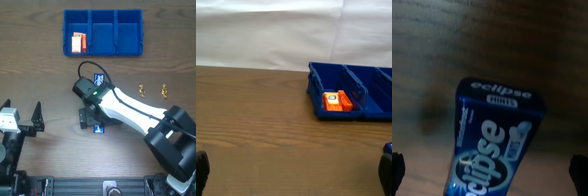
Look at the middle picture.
the orange candies near x=338, y=102 distance along gripper axis:
30.1 cm
the orange candies near x=338, y=102 left or right of hand:
right
